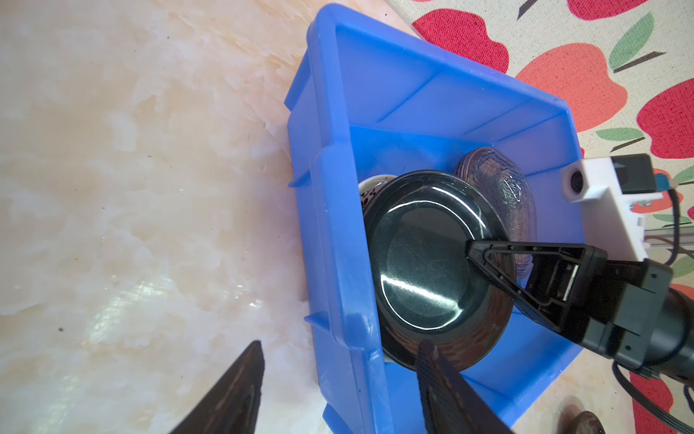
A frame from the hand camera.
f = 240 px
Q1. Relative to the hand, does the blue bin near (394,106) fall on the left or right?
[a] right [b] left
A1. a

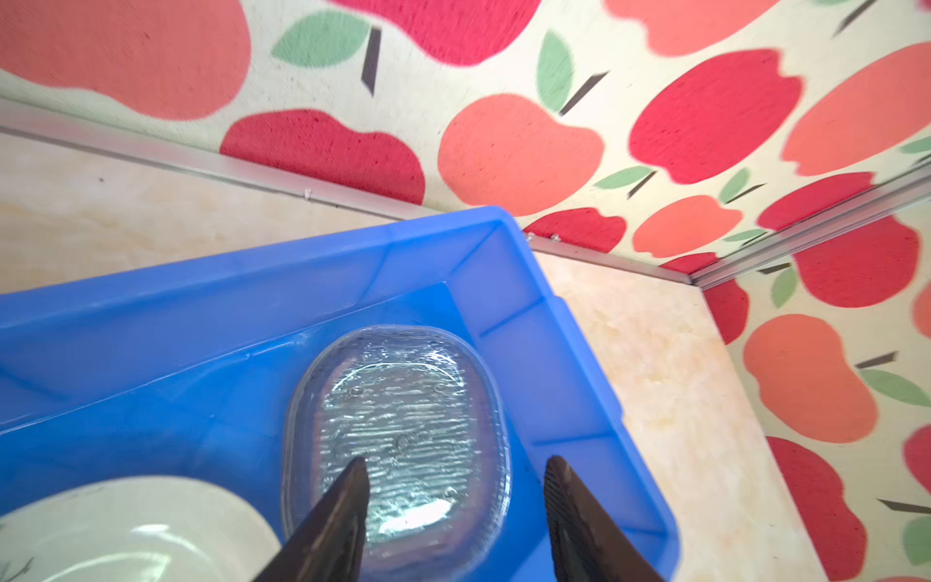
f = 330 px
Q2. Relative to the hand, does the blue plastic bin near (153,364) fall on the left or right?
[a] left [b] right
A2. a

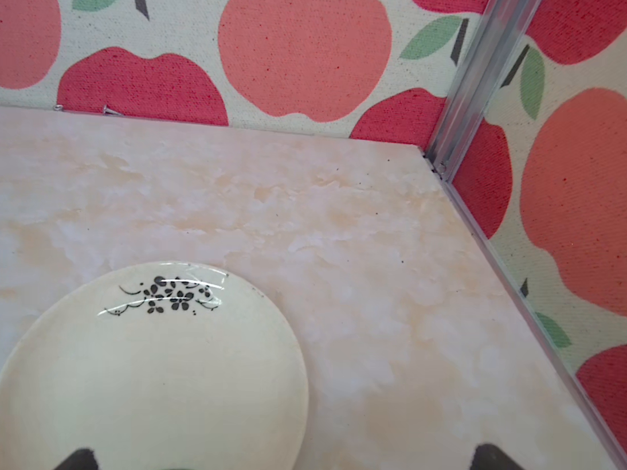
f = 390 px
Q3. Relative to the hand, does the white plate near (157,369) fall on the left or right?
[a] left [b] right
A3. a

